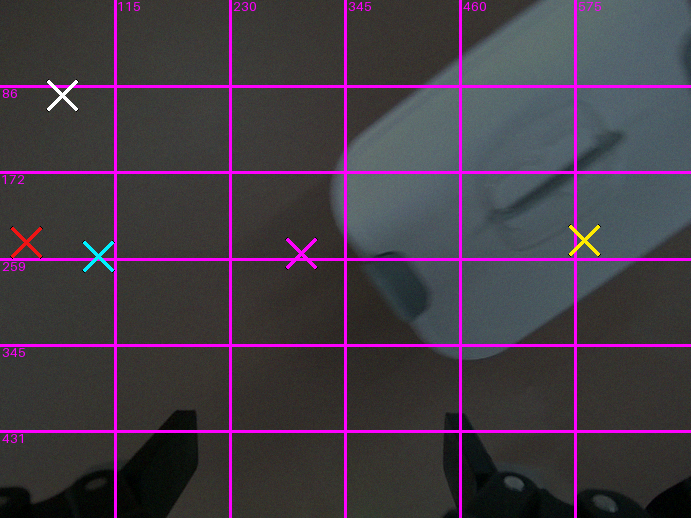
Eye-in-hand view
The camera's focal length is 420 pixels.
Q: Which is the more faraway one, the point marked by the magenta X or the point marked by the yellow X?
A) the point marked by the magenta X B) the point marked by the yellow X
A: A
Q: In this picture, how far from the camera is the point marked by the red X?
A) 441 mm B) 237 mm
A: A
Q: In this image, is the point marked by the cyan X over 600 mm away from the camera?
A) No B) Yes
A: A
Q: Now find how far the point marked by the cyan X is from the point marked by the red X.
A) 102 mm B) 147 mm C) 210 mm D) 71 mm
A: D
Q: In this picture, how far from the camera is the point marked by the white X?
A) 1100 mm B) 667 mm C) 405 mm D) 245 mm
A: C
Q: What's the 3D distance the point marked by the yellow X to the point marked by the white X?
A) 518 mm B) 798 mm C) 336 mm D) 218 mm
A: A
